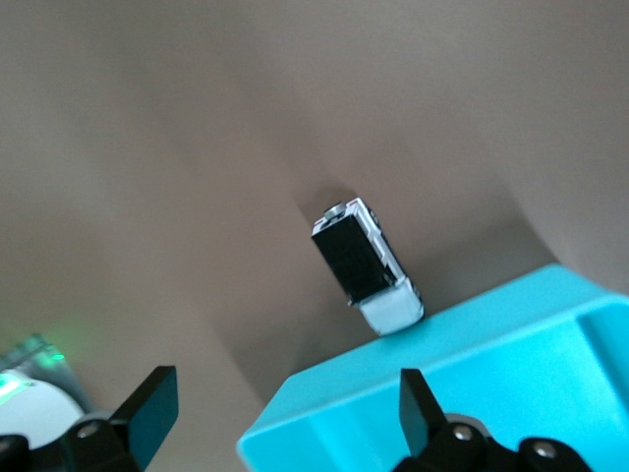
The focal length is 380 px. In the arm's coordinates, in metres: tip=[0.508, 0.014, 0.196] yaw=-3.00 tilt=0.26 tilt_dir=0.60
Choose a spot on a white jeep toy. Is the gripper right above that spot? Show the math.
White jeep toy: pixel (366, 267)
Spot straight below the gripper: (343, 272)
Error right in the image ≈ 0.018 m
Error up in the image ≈ 0.004 m
Image right, in the arm's axes = (cos(yaw), sin(yaw)) = (cos(-3.00), sin(-3.00)) = (-0.990, -0.141)
Image up, in the arm's axes = (-sin(yaw), cos(yaw)) = (0.141, -0.990)
Move = error right * image right + error up * image up = 0.018 * (-0.990, -0.141) + 0.004 * (0.141, -0.990) = (-0.017, -0.006) m
Target = tip + move = (0.508, 0.014) + (-0.017, -0.006) = (0.491, 0.008) m
Length of the move = sqrt((-0.017)^2 + (-0.006)^2) = 0.018 m
Lined up (within 0.02 m)? 0.018 < 0.02, so yes
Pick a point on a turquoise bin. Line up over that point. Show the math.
Turquoise bin: pixel (511, 364)
Spot straight below the gripper: (343, 272)
Error right in the image ≈ 0.143 m
Error up in the image ≈ -0.091 m
Image right, in the arm's axes = (cos(yaw), sin(yaw)) = (cos(-3.00), sin(-3.00)) = (-0.990, -0.141)
Image up, in the arm's axes = (-sin(yaw), cos(yaw)) = (0.141, -0.990)
Move = error right * image right + error up * image up = 0.143 * (-0.990, -0.141) + (-0.091) * (0.141, -0.990) = (-0.154, 0.070) m
Target = tip + move = (0.508, 0.014) + (-0.154, 0.070) = (0.354, 0.084) m
Length of the move = sqrt((-0.154)^2 + 0.070^2) = 0.169 m
Lined up before moving (within 0.02 m)? 0.169 >= 0.02, so no
